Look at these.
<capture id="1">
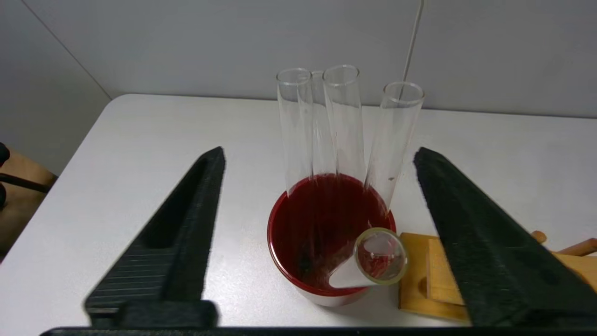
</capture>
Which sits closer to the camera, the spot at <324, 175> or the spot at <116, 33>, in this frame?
The spot at <324, 175>.
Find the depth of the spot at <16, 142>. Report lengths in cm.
About 68.0 centimetres.
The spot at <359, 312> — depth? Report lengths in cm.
About 24.6 centimetres.
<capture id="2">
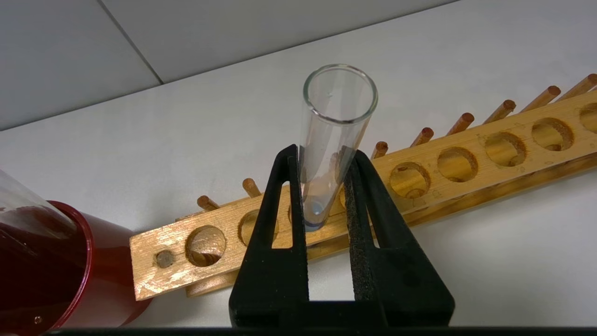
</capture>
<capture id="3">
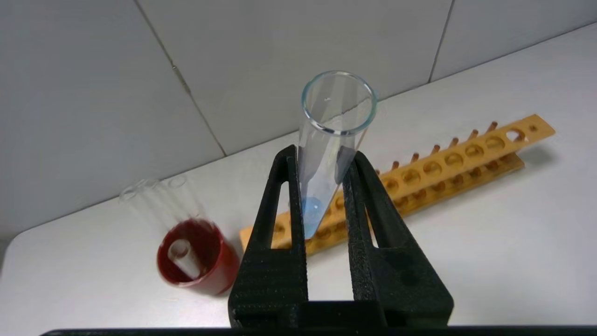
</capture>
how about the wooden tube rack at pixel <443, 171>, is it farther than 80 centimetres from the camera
No.
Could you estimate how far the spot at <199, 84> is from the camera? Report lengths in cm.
About 40.8 centimetres.
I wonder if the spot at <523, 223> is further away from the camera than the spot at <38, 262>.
No.
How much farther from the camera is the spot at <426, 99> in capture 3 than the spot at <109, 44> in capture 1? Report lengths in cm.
18.6 centimetres.
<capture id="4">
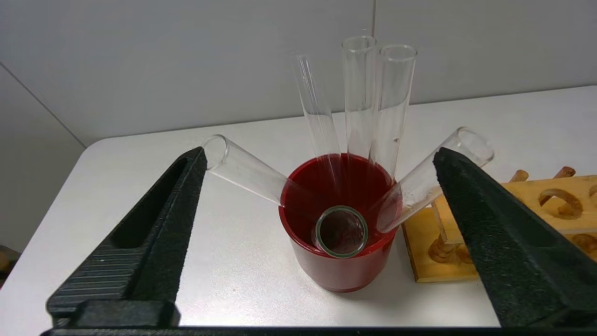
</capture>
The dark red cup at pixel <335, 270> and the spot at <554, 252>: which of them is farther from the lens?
The dark red cup at pixel <335, 270>.
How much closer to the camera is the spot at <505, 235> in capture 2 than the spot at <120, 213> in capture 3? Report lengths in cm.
27.7 centimetres.
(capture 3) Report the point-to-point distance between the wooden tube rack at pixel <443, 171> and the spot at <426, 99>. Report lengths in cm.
About 22.8 centimetres.
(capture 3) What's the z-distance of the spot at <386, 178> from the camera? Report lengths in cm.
About 36.9 centimetres.
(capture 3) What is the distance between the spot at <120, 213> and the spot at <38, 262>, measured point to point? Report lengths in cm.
About 14.3 centimetres.
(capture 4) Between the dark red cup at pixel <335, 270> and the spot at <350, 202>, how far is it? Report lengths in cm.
About 5.9 centimetres.
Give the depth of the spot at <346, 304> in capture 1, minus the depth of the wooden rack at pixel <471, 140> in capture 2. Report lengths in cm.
7.9 centimetres.
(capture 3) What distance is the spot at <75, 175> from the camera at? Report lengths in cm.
About 46.4 centimetres.
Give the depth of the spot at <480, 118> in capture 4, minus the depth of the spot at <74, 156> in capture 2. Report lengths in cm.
5.9 centimetres.
